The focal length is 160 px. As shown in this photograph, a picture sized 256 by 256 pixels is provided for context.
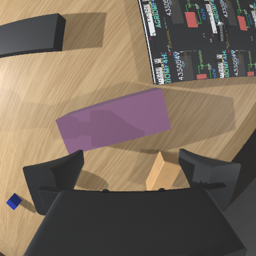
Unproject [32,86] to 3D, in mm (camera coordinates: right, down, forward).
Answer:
(-174, -76, 251)

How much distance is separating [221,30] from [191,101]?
0.426 ft

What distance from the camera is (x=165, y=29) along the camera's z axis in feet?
0.64

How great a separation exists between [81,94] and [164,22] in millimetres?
172

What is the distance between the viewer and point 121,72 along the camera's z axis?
0.799 feet

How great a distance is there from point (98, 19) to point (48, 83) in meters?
0.14

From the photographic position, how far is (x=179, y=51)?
0.670ft

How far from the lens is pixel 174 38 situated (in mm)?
199

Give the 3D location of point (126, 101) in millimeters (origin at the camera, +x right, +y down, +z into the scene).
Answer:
(-2, -34, 200)

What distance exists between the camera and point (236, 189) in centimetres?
46.6

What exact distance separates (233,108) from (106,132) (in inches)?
9.11

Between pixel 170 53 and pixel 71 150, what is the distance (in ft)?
0.65

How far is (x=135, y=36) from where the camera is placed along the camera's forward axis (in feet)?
0.74

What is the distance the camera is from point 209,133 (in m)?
0.27

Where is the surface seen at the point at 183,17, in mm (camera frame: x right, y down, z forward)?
(81, -164, 188)

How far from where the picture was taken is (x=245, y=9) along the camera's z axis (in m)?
0.17

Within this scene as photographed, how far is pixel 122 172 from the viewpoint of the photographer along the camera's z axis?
29.3cm
